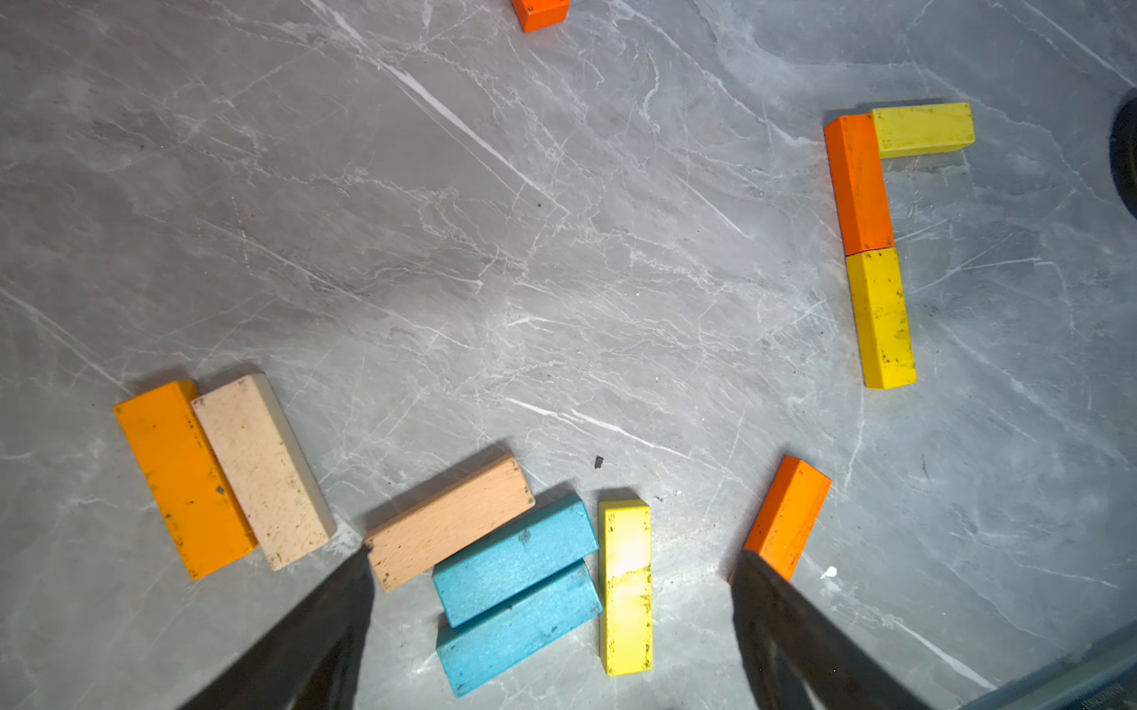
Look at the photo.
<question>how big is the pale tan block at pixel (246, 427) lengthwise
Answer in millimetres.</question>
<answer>Around 88 millimetres.</answer>
